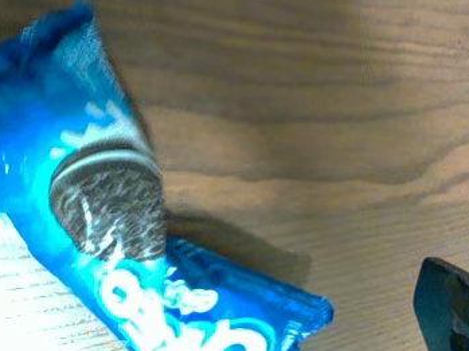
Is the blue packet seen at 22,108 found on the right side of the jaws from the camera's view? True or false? False.
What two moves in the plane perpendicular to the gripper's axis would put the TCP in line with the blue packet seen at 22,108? 45 millimetres left, 30 millimetres up.
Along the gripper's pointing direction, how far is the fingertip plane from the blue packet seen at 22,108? Around 43 millimetres.
